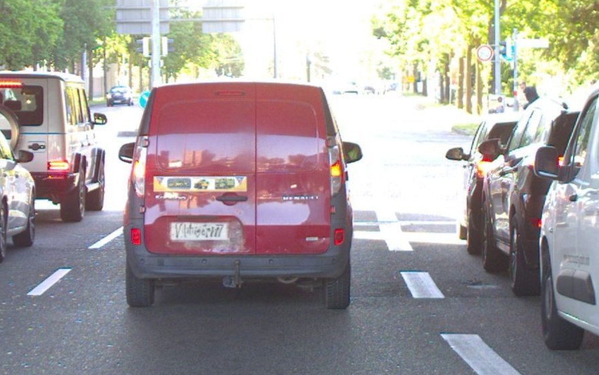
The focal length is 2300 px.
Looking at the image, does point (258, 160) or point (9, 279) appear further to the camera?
point (9, 279)

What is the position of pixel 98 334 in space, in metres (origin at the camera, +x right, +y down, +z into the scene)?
(-1.41, 1.03, 16.16)

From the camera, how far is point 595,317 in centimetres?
1364

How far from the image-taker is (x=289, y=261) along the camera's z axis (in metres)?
17.4

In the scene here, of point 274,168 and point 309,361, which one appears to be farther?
point 274,168

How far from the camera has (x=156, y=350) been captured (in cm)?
1505

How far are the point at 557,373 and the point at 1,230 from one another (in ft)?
30.4

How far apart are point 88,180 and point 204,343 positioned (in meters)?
14.0

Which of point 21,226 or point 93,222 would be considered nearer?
point 21,226

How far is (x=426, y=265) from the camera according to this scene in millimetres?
23020

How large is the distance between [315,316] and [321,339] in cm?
181

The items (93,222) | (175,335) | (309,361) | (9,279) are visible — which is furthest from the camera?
(93,222)

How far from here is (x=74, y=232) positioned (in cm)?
2816

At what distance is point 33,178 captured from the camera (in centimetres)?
2372

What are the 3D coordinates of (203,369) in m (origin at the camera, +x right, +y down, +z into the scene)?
(-0.58, 1.10, 13.99)

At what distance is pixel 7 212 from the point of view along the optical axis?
22.2 metres

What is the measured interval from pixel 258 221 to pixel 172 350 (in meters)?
2.47

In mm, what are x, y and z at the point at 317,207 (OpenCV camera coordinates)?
(138, 147, 17460)

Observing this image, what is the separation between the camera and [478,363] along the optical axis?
14.5 meters

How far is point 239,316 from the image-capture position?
17.6m

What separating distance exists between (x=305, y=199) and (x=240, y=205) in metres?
0.49

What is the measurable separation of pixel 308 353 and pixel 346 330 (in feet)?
6.03

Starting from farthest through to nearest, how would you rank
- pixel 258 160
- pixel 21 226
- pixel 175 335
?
pixel 21 226 > pixel 258 160 > pixel 175 335
